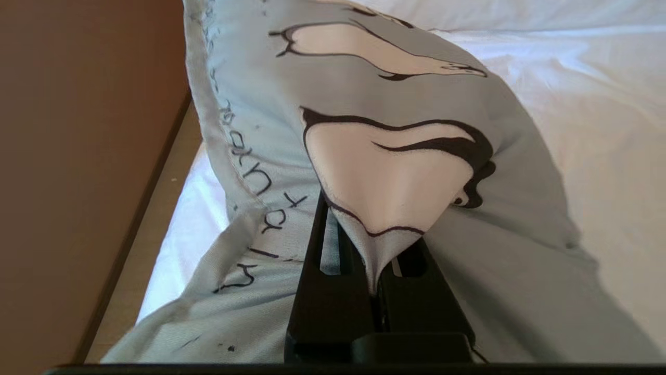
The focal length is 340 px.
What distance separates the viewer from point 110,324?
1.241 meters

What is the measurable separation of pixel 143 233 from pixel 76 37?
2.737 feet

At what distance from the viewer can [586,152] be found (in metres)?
0.509

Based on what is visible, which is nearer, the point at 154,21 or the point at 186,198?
the point at 186,198

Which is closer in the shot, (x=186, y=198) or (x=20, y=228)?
(x=186, y=198)

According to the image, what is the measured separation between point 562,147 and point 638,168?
0.316 feet

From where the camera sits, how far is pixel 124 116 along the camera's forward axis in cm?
149.4

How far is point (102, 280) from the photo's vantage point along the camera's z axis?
129.6cm

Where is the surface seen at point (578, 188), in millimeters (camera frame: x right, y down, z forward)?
(350, -1, 479)

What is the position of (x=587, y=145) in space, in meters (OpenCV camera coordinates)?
(0.390, -0.068, 0.516)

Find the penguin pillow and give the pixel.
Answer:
[374, 130]

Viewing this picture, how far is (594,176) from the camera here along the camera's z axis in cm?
48.3

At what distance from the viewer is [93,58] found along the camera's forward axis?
1.388 m

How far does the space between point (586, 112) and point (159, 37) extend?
195.4 centimetres

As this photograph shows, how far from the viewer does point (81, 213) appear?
125.3 cm

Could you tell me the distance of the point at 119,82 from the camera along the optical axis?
1493 mm

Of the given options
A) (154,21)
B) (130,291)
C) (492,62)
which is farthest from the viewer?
(154,21)

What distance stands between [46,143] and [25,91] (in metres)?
0.176
